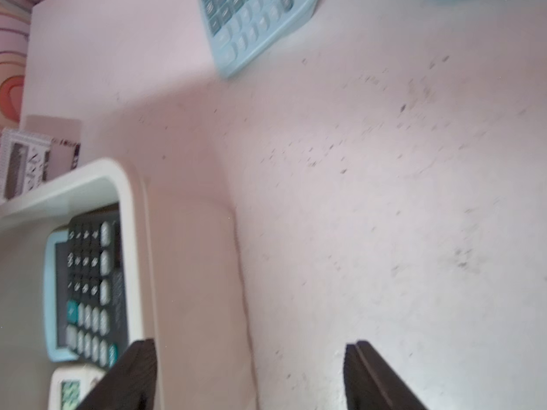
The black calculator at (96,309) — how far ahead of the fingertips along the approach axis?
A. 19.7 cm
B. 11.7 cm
B.
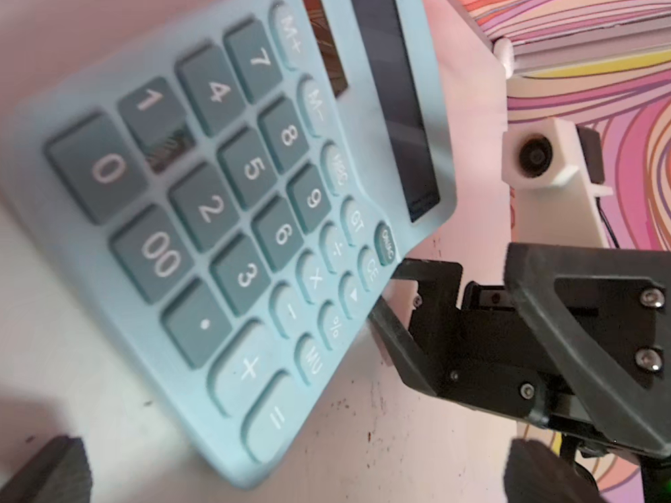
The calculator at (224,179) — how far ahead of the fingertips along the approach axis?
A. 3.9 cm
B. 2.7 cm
A.
